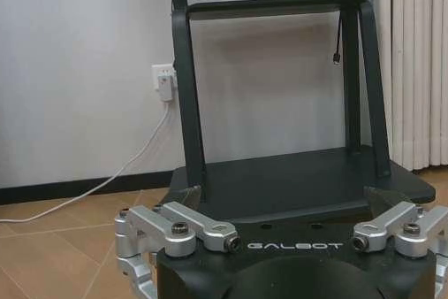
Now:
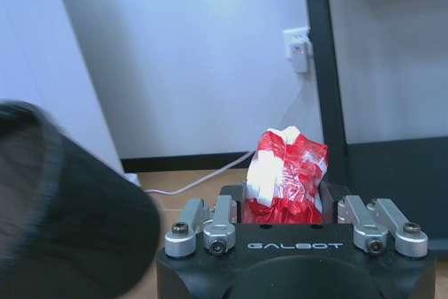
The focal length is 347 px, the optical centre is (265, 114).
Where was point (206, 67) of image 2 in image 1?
[74, 94]
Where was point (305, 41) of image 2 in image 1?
[170, 74]
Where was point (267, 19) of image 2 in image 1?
[137, 55]
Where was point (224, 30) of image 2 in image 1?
[96, 61]
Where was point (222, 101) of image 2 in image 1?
[88, 127]
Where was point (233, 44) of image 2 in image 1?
[104, 74]
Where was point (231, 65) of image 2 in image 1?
[101, 94]
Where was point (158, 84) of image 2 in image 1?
[17, 110]
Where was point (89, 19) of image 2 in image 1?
out of view
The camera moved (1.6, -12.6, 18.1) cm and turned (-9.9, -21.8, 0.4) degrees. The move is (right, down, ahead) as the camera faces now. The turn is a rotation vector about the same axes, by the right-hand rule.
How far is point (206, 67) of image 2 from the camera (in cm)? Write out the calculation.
Same point in image 1: (74, 94)
Lens distortion: small
Without the rotation = (74, 94) rotated by (9.9, 21.8, -0.4) degrees = (220, 39)
Shift in y = 39 - 67 = -28 px
Pixels from centre = 39 - 114 = -75 px
Depth = (focal length × move down - pixels from centre × move ahead) / shift = (347 × (-12.6) - (-75) × 18.1) / (-28) = (-4372.2 - (-1357.5)) / (-28) = -3014.7 / (-28) = 107.7 cm
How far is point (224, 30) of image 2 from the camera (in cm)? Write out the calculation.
Same point in image 1: (96, 61)
Lens distortion: small
Without the rotation = (96, 61) rotated by (9.9, 21.8, -0.4) degrees = (236, 6)
Shift in y = 6 - 30 = -24 px
Pixels from centre = 6 - 114 = -108 px
Depth = (focal length × move down - pixels from centre × move ahead) / shift = (347 × (-12.6) - (-108) × 18.1) / (-24) = (-4372.2 - (-1954.8)) / (-24) = -2417.4 / (-24) = 100.7 cm
